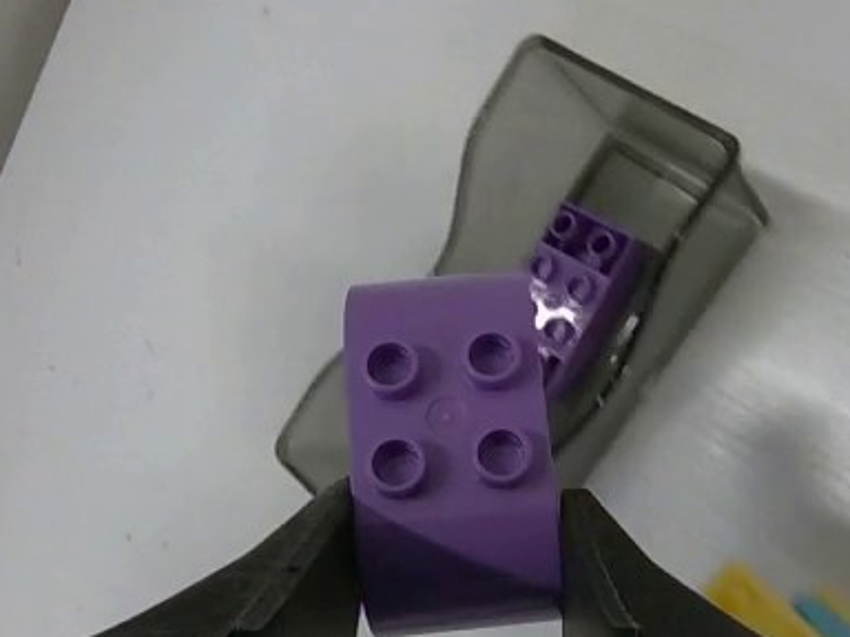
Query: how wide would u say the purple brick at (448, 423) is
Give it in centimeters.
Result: 3.1 centimeters
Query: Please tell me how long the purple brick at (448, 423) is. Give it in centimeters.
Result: 5.6 centimeters
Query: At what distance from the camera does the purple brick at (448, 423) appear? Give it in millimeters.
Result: 136 millimeters
